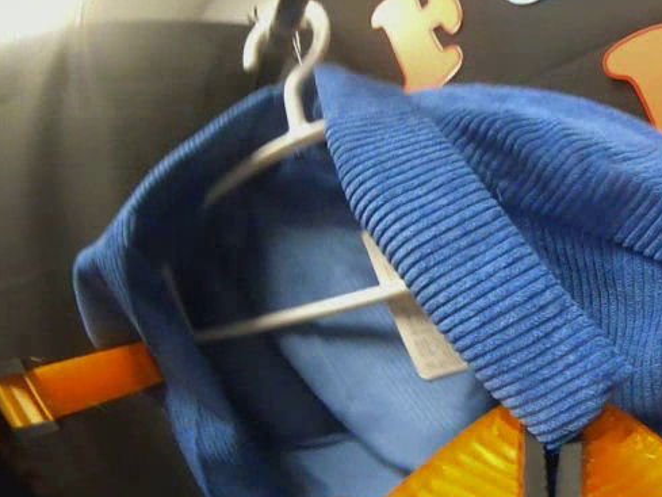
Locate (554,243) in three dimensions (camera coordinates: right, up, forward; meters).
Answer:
(0.079, 0.001, 0.139)

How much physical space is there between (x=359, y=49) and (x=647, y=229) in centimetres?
89.2

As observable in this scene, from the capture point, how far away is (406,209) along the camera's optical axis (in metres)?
0.125

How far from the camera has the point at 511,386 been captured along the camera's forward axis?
0.345ft

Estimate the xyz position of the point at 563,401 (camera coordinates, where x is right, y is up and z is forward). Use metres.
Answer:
(0.057, -0.049, 0.099)

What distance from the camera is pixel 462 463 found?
0.327ft

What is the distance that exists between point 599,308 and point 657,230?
0.038m

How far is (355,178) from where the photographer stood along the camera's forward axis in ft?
0.445

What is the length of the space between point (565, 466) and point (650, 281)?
7.9 cm

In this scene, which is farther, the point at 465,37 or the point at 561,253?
the point at 465,37

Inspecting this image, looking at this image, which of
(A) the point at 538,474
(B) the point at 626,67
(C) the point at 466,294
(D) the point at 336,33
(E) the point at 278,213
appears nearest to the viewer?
(A) the point at 538,474

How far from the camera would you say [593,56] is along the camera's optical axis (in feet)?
1.684

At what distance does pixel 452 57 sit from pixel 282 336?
703 millimetres

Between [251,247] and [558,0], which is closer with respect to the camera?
[251,247]

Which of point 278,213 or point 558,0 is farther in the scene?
point 558,0

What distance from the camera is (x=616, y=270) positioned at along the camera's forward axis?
0.124m

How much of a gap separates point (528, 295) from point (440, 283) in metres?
0.025

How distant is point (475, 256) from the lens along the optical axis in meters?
0.116

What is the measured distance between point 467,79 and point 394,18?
0.248m

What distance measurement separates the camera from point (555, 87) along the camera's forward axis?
0.578m

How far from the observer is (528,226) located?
0.474 ft

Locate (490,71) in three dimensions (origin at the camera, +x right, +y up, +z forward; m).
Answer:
(0.258, 0.354, 0.662)

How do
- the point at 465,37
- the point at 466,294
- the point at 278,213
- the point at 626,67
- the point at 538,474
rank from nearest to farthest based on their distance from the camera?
the point at 538,474 < the point at 466,294 < the point at 278,213 < the point at 626,67 < the point at 465,37
